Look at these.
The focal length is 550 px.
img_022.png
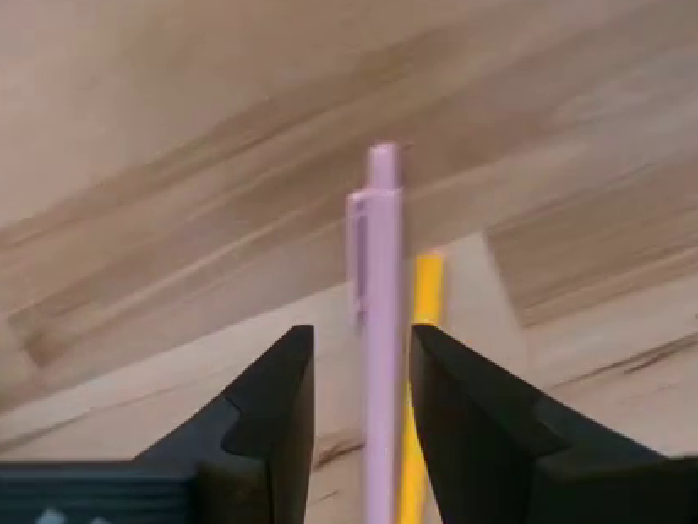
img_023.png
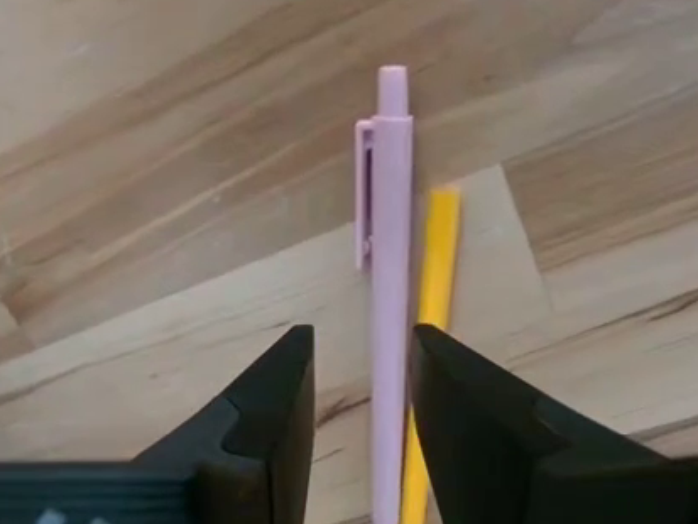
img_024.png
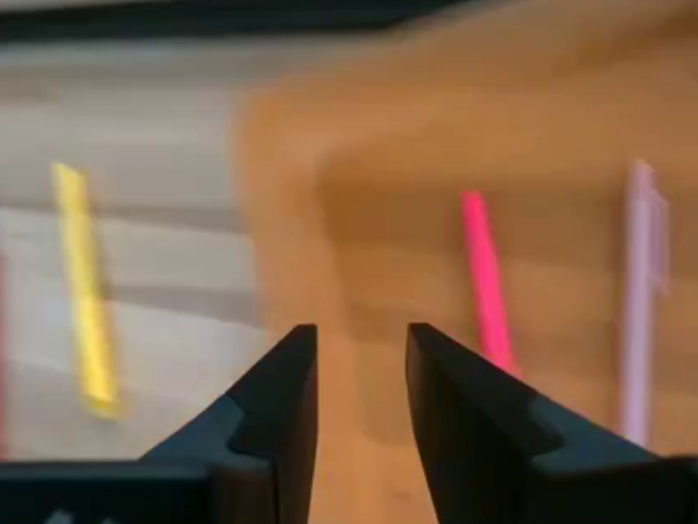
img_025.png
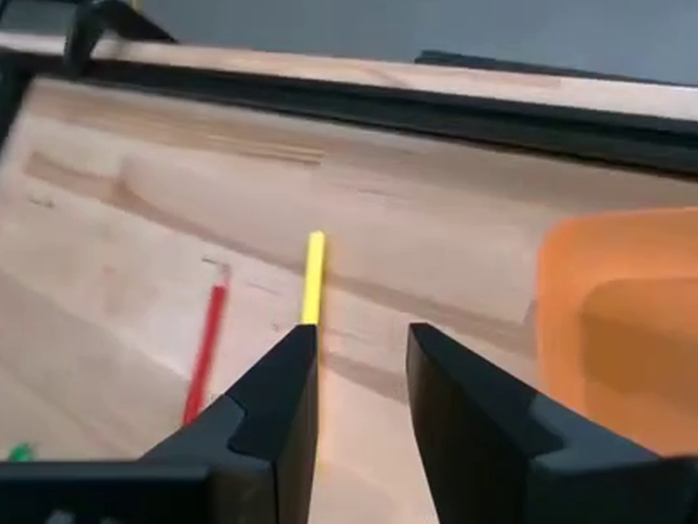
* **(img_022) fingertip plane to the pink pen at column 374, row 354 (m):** 0.041
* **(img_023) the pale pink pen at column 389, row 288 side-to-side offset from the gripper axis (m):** 0.009 right
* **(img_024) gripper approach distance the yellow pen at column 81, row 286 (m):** 0.181
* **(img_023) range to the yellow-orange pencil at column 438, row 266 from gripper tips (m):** 0.039
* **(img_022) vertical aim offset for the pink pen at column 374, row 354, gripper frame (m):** 0.027 down
